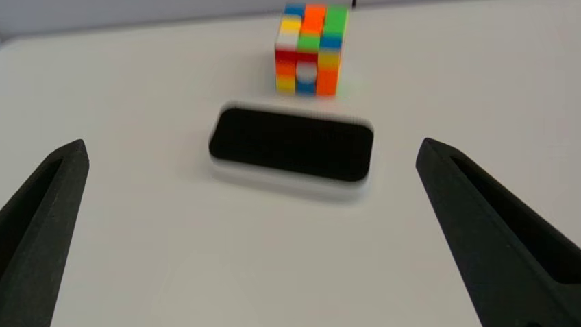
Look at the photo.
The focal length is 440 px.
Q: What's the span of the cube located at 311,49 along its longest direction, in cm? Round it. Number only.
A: 8
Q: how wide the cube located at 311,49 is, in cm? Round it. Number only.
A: 5
